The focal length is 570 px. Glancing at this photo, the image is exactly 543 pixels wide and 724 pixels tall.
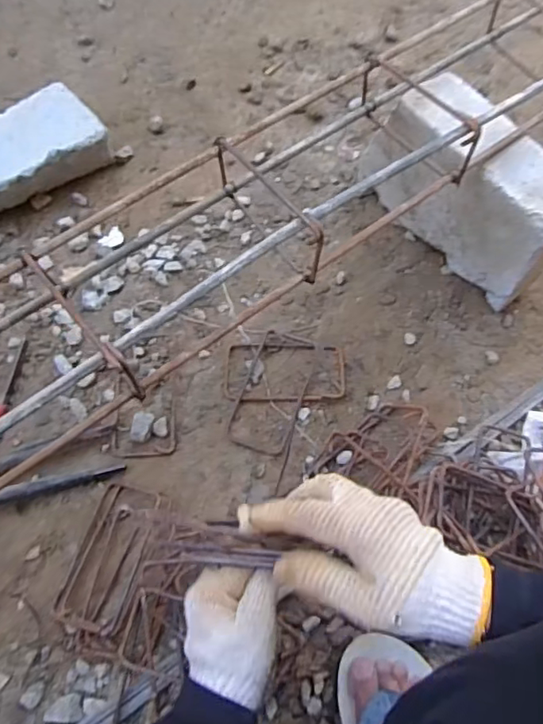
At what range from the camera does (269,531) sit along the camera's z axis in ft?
1.36

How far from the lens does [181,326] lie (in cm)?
73.1

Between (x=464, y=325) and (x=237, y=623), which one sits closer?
(x=237, y=623)

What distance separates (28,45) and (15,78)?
69mm

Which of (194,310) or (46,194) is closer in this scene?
(194,310)

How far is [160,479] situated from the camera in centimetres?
66.5

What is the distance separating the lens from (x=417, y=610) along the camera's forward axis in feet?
1.16

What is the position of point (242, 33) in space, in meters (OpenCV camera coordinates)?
(-0.048, -0.546, 0.943)

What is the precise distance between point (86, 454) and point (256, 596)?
33.7cm

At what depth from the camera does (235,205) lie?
826 mm

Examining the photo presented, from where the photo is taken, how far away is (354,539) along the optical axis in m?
0.38

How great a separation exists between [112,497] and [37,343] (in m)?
0.22

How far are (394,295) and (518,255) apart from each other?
17.8 cm

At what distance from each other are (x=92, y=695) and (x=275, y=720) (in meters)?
0.18

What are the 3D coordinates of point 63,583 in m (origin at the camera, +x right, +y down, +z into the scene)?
(-0.223, 0.238, 0.636)

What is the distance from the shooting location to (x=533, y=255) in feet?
2.00

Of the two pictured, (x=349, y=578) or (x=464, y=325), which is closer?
(x=349, y=578)

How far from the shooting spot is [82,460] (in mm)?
680

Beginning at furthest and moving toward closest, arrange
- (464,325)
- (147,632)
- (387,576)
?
(464,325), (147,632), (387,576)

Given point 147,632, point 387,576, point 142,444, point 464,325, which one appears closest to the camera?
point 387,576

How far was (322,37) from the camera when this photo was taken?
0.94 m

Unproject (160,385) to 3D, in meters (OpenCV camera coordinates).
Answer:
(-0.133, 0.028, 0.704)

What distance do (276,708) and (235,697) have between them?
0.732ft
